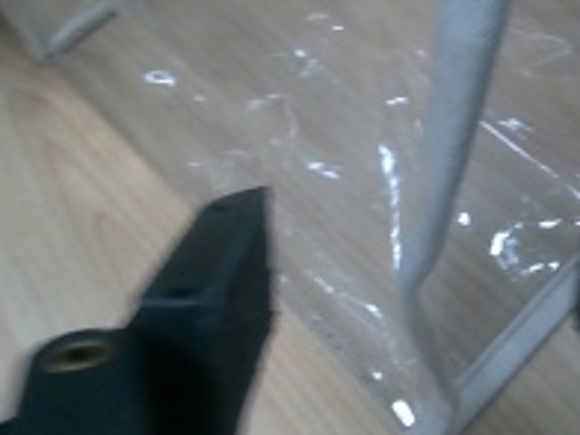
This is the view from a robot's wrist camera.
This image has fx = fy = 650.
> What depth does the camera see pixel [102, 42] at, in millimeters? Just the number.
305
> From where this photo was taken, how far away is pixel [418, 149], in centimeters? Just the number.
23.3
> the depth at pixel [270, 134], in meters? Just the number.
0.254
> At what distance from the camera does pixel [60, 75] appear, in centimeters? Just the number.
30.0
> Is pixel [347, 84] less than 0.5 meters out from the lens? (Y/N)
Y
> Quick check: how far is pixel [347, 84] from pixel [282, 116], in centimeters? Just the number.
2.9
